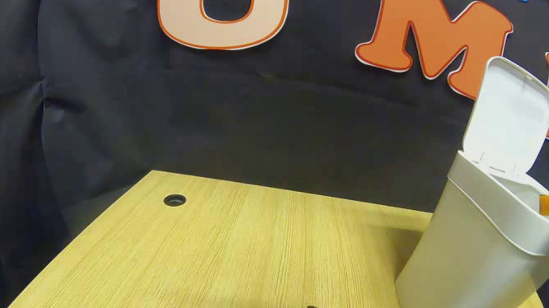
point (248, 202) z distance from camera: 54 cm.
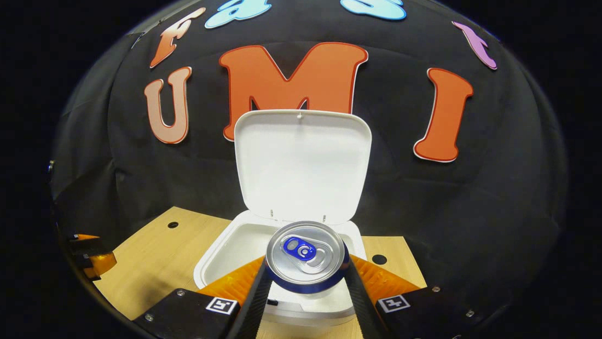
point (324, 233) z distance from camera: 12 cm.
